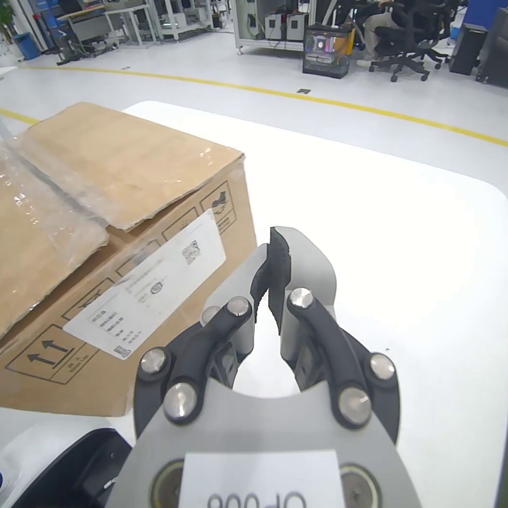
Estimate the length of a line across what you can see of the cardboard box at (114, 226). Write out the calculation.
Actual size ≈ 33.8 cm
Edge pixels: (114, 111), (114, 415)
Size in the image = 415 - 111 = 304 px
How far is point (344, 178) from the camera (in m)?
0.431
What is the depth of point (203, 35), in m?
4.081
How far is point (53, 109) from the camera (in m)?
2.367
